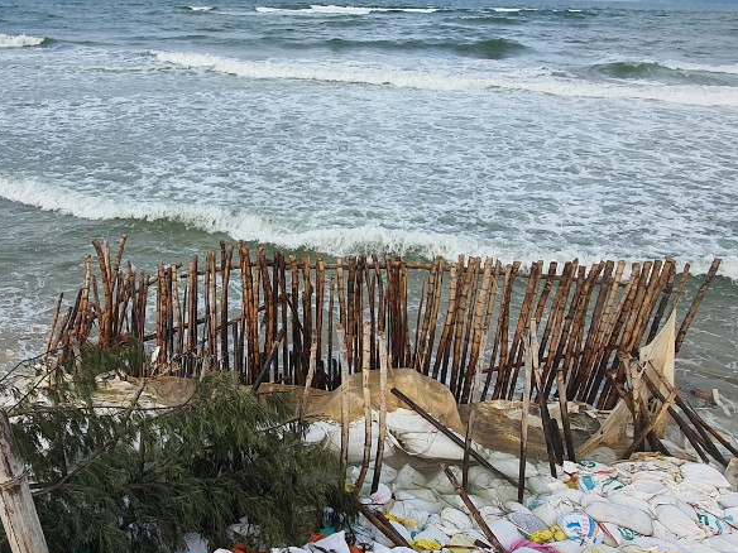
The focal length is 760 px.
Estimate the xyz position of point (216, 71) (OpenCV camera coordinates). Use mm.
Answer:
(-5160, -6755, 25296)

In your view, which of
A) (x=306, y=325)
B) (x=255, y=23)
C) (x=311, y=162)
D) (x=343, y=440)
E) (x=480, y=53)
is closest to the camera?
(x=343, y=440)

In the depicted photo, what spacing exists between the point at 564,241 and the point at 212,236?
474 centimetres

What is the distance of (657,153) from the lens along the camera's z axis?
15.8 m

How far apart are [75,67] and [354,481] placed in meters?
23.7

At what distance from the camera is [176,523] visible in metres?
3.84

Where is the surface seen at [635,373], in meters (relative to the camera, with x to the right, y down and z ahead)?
(1.91, 0.73, 5.88)

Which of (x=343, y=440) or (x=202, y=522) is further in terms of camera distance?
(x=343, y=440)

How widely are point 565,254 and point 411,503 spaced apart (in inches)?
235

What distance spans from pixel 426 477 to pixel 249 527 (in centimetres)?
175

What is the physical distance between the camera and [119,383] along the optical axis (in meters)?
5.53

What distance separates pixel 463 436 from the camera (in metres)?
5.62

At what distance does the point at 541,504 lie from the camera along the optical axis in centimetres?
502

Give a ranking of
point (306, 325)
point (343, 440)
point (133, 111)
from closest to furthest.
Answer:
point (343, 440) < point (306, 325) < point (133, 111)

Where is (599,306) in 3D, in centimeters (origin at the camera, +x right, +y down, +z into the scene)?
(170, 25, 607)

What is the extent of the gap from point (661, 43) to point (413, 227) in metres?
30.5

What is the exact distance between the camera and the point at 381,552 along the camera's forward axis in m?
4.01

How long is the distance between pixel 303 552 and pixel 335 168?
1042 centimetres

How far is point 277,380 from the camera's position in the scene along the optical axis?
6.04 m

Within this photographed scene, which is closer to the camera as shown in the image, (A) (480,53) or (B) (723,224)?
(B) (723,224)

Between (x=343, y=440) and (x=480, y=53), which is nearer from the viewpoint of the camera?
(x=343, y=440)

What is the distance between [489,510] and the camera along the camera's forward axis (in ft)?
16.5

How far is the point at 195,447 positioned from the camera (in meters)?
4.00
